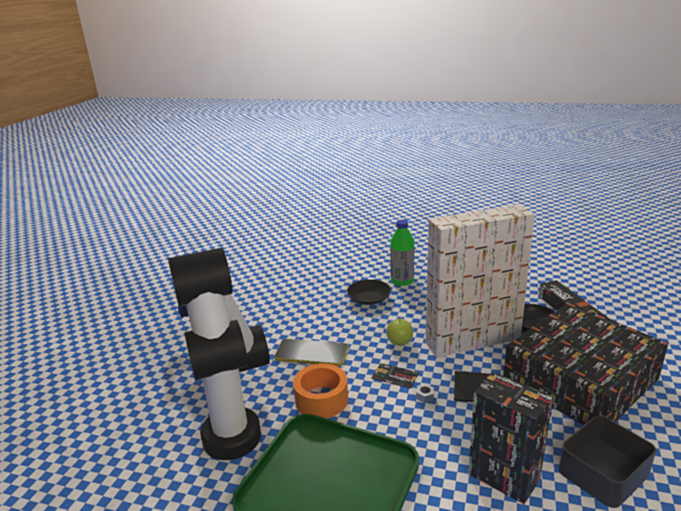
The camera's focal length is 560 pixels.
What distance separates the box at pixel (x=509, y=435) from the camera in metres? Leave out the unit.
0.83
Which is the closer of the two, the nut at pixel (x=425, y=393) or the surface at (x=174, y=334)?
nut at pixel (x=425, y=393)
Distance of the phone at pixel (x=311, y=352) from the lens in metres? Leave out the unit.
1.22
Pick the nearer of the surface at (x=346, y=434) and the surface at (x=509, y=189).
surface at (x=346, y=434)
